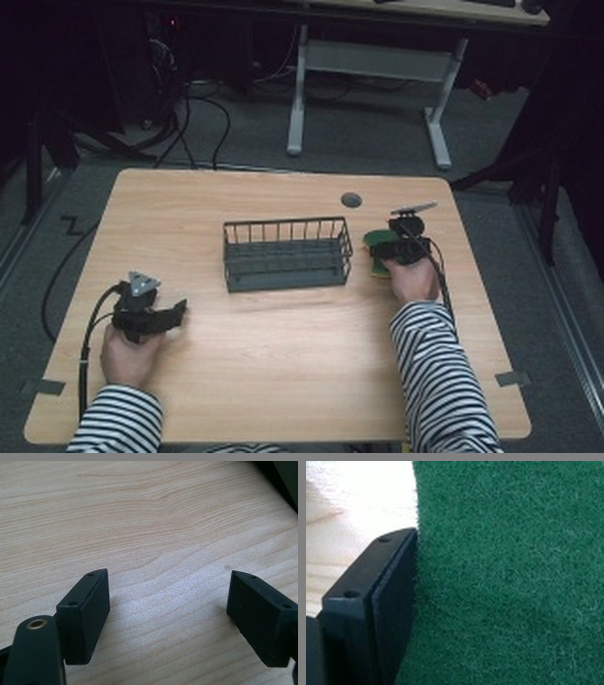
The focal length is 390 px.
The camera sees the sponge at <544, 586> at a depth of 7.9 centimeters.
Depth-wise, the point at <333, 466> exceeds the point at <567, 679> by 7.7 centimeters.
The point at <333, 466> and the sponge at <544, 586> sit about 10.8 centimeters from each other.
